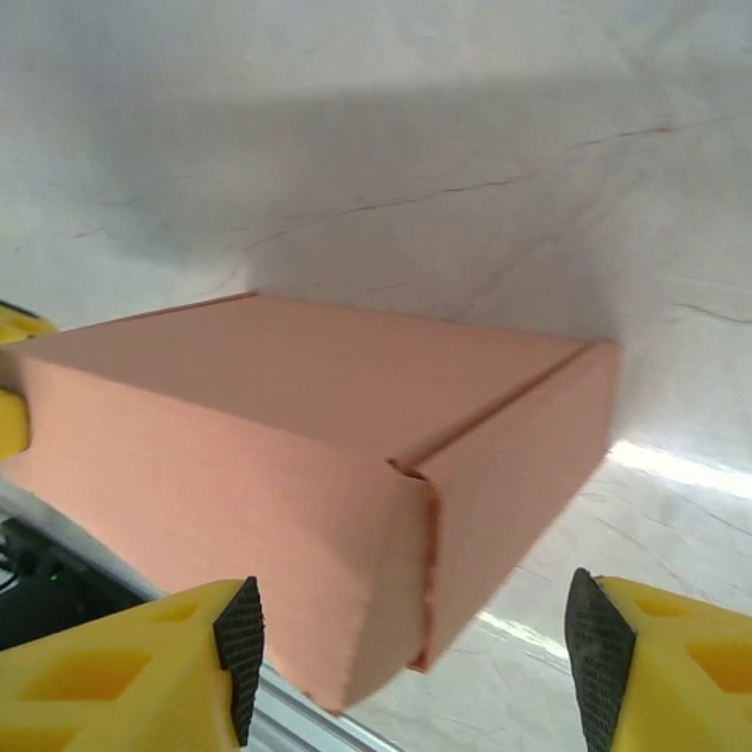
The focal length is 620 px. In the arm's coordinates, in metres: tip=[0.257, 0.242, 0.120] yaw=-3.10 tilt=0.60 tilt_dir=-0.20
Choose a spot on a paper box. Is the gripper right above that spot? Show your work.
Paper box: pixel (365, 461)
Going straight down, the gripper lands at: (460, 562)
Error right in the image: about -0.012 m
Error up in the image: about 0.020 m
Image right, in the arm's axes = (cos(yaw), sin(yaw)) = (cos(-3.10), sin(-3.10)) = (-0.999, -0.042)
Image up, in the arm's axes = (-sin(yaw), cos(yaw)) = (0.042, -0.999)
Move = error right * image right + error up * image up = -0.012 * (-0.999, -0.042) + 0.020 * (0.042, -0.999) = (0.013, -0.019) m
New position = tip + move = (0.257, 0.242) + (0.013, -0.019) = (0.270, 0.223) m
Length of the move = sqrt(0.013^2 + (-0.019)^2) = 0.023 m
Lined up (within 0.02 m)? 0.023 >= 0.02, so no
